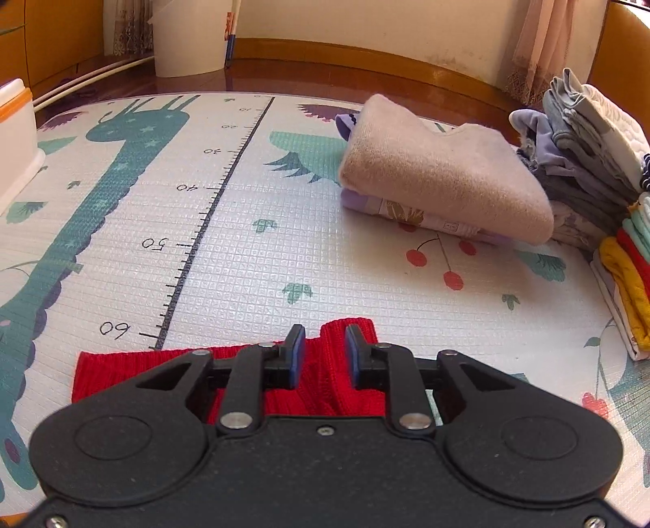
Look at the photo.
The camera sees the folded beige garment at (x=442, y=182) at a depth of 10 inches.
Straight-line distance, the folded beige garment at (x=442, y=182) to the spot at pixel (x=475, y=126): 9 inches.
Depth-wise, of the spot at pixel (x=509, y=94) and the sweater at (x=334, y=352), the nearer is the sweater at (x=334, y=352).
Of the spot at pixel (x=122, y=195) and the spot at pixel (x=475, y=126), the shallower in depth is the spot at pixel (x=122, y=195).
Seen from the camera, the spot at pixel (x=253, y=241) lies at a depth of 11 inches.
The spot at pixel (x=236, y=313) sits 9 inches from the camera.
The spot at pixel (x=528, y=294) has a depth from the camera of 11 inches.
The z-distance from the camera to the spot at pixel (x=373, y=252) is 12 inches.
